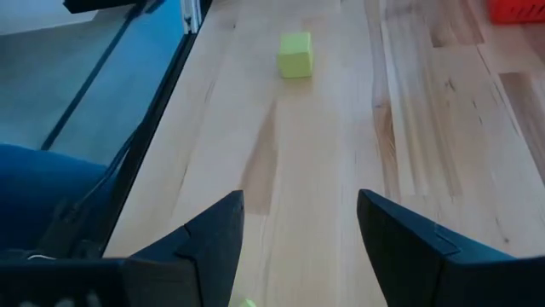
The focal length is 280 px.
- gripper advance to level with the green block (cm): 17.3
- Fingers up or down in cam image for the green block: up
